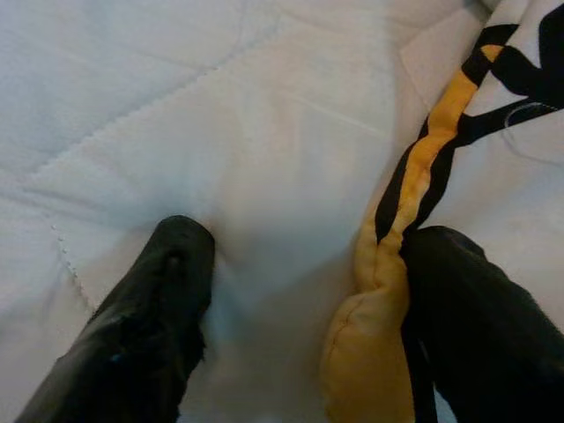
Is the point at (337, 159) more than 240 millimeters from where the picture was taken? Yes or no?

no

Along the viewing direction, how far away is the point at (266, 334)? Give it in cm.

about 9.3 centimeters

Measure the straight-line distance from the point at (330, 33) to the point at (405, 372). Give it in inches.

about 3.7 inches

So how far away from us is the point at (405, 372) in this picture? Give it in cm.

about 8.1 centimeters

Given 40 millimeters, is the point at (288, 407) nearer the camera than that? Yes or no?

no

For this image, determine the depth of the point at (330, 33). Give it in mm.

about 107 millimeters

